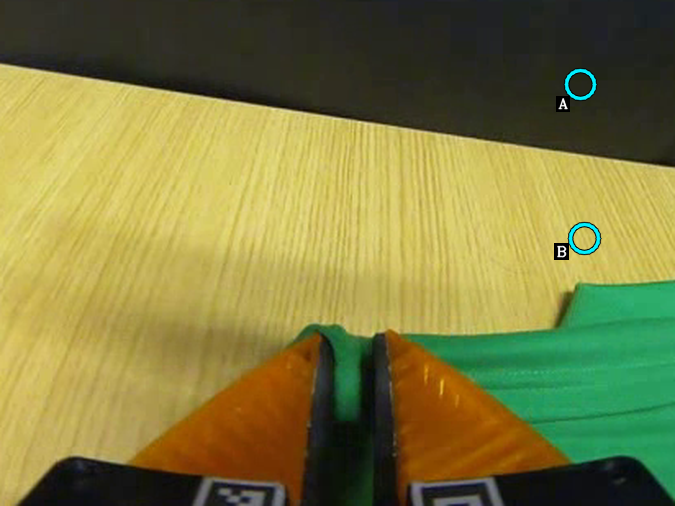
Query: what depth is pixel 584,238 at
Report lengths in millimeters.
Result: roughly 246 mm
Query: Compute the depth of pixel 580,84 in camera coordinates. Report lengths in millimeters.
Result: roughly 222 mm
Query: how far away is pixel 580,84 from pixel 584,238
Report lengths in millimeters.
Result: roughly 88 mm
